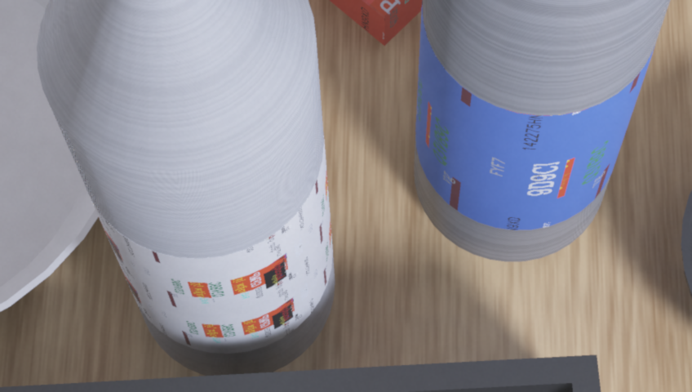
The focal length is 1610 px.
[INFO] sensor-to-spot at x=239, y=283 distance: 0.592 meters.
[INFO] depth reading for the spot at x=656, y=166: 0.740 meters.
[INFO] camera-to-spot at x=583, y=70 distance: 0.549 meters.
